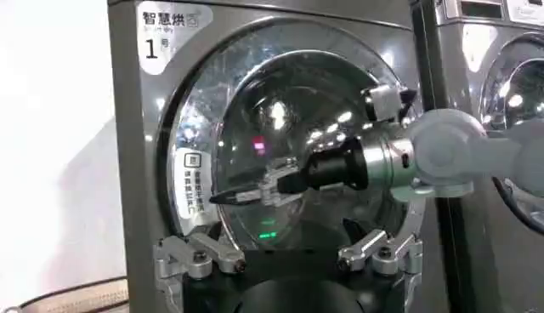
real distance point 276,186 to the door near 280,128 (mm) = 195
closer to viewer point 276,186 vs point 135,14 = point 276,186
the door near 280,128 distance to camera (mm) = 527
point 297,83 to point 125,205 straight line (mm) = 368
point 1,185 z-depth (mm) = 777
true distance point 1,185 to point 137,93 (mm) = 672
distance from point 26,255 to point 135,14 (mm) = 779
